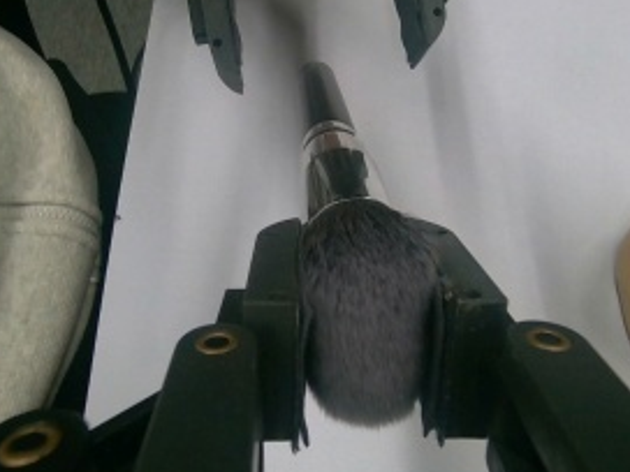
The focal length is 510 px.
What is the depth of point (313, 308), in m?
0.080
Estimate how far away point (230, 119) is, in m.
0.279
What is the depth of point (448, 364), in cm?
7.3
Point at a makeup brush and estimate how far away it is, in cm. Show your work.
Location: (367, 257)
Endpoints: (302, 244), (427, 244)
Apparent span = 427 - 302 = 125 px
True span ~ 2.1 cm
Depth = focal length * true span / apparent span = 510 * 2.1 / 125 = 8.6 cm
